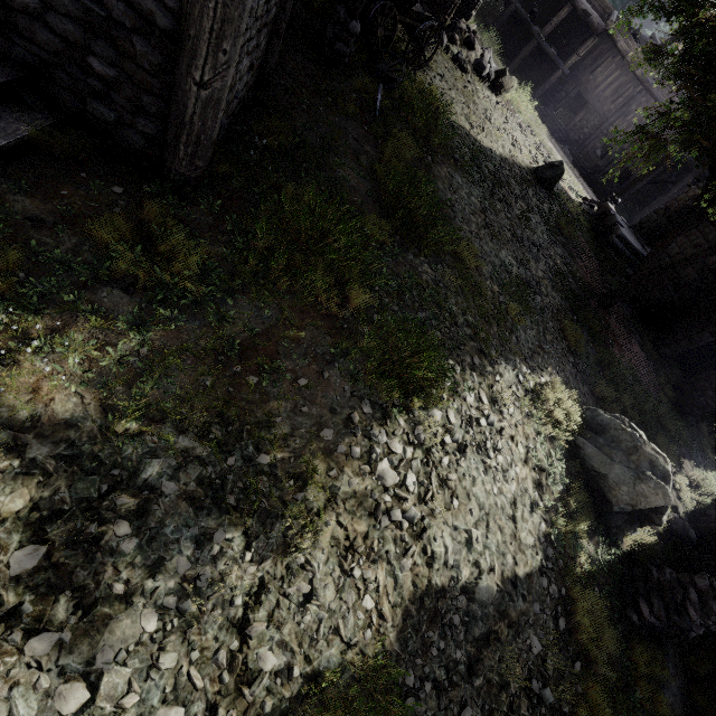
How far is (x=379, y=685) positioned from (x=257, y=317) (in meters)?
3.93

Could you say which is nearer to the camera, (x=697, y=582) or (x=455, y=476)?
(x=455, y=476)

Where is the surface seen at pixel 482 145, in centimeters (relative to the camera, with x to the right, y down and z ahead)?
(405, -688, 1162)

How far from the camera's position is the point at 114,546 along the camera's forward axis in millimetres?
2896

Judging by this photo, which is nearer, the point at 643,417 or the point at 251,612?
the point at 251,612

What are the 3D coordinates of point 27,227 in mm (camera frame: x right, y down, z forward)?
(-3376, -1331, 3656)

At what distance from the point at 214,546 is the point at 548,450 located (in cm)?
583

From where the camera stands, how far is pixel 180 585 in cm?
300

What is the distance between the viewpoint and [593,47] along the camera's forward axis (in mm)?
22594

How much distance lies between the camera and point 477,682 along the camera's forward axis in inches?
156

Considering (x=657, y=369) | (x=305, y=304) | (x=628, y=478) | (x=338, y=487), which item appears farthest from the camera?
(x=657, y=369)

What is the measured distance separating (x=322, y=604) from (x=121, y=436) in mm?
2466

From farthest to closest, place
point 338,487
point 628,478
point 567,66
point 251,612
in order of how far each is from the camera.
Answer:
point 567,66, point 628,478, point 338,487, point 251,612

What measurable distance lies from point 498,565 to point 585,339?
22.8 feet

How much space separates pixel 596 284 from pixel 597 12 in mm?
20599

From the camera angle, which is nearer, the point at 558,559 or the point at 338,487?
the point at 338,487

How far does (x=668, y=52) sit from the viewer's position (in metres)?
8.09

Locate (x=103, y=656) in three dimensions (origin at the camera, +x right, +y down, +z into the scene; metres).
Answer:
(-1.83, 2.15, 2.58)

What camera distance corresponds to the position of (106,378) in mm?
3400

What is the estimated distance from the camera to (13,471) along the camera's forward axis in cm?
277

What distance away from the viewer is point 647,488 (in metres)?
6.19

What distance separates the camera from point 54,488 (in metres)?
2.86

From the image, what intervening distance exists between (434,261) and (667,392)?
11.4 meters
